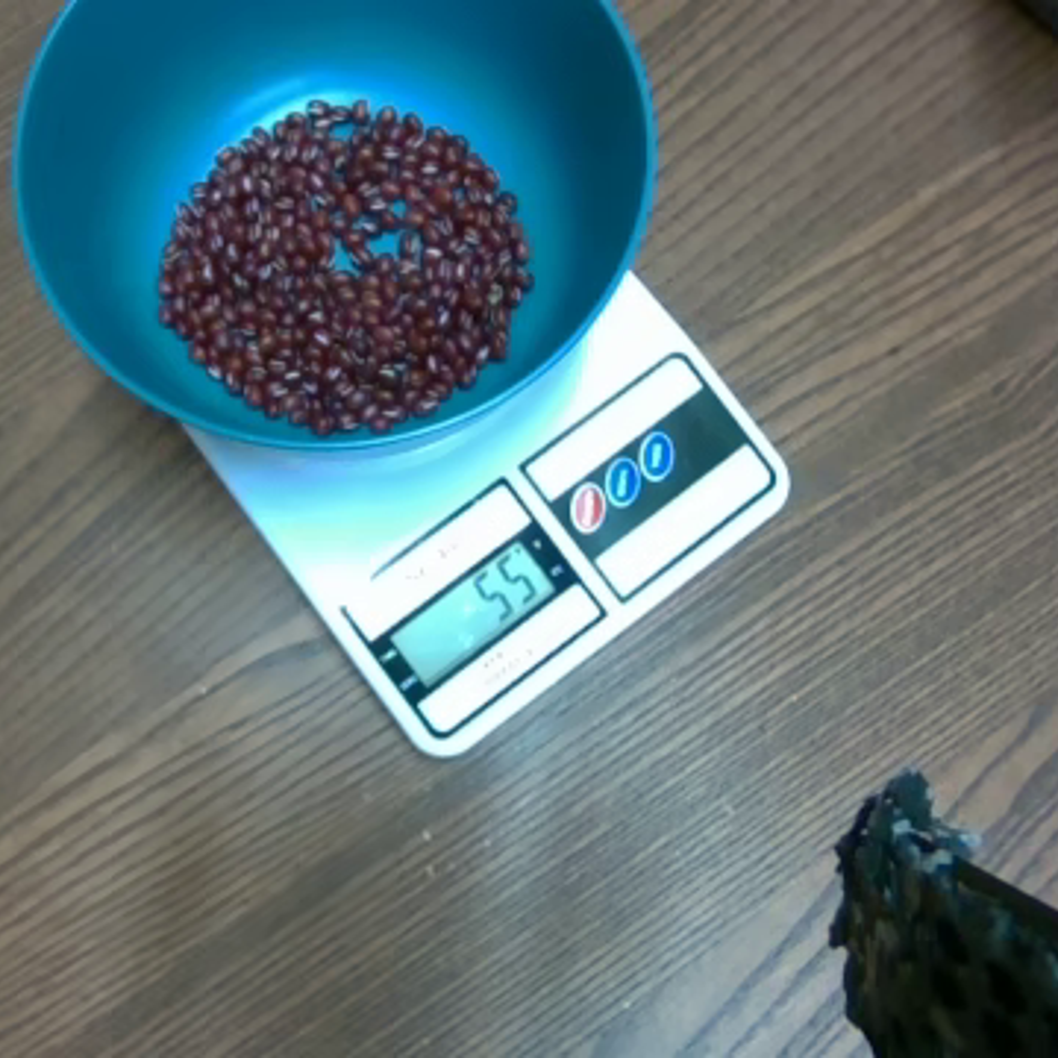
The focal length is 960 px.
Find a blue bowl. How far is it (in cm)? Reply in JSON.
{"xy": [163, 77], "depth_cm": 29.0}
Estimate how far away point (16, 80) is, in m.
0.37
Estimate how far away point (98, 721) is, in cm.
31.9
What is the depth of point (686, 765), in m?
0.31
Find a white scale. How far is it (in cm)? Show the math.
Position in the image: (483, 548)
Edges: (312, 602), (681, 330)
Size in the image = √((681 - 312)² + (602 - 330)²) = 458 px
Physical size ≈ 15.2 cm
Distance = focal length · physical size / size in the image = 960 · 15.2 / 458 = 31.9 cm
